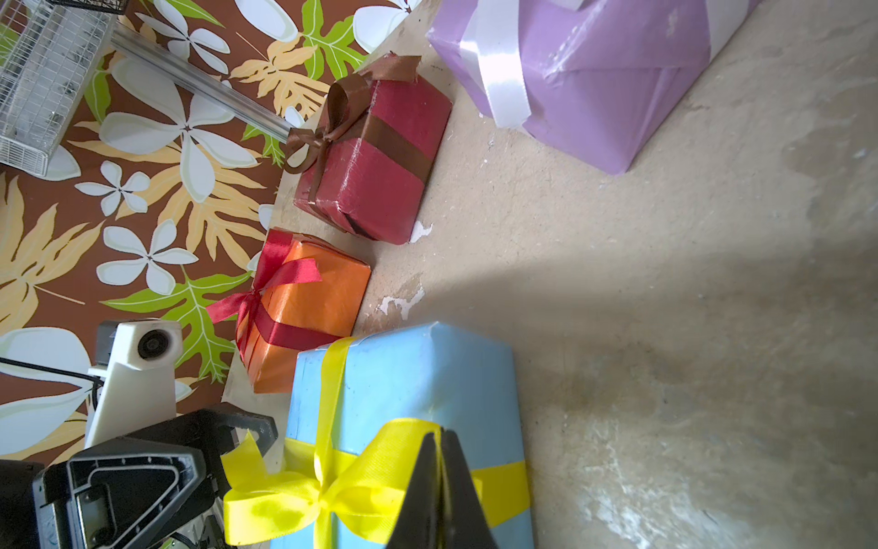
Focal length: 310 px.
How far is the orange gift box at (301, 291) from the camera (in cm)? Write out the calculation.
Physical span ≈ 13.8 cm
Endpoints: (244, 364), (336, 248)
Span in the image = √((336 - 244)² + (364 - 248)²) = 148 px
Depth = focal length · physical span / span in the image = 310 · 13.8 / 148 = 28.9 cm
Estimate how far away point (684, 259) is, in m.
0.14
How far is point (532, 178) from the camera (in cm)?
21.3
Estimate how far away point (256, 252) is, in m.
0.75
